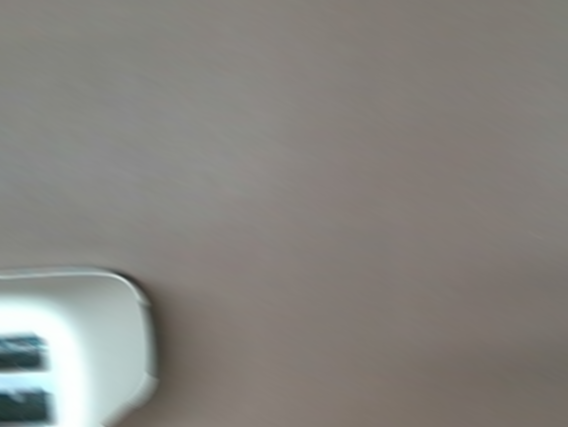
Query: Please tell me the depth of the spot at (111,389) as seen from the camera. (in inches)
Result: 21.0
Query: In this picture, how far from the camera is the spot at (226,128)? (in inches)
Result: 25.0
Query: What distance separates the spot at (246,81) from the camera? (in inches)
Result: 24.9
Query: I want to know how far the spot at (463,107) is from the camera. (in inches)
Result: 24.1
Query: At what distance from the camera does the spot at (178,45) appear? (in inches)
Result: 25.2
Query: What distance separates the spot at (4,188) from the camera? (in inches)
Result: 26.0
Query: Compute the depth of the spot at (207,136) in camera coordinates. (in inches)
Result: 25.1
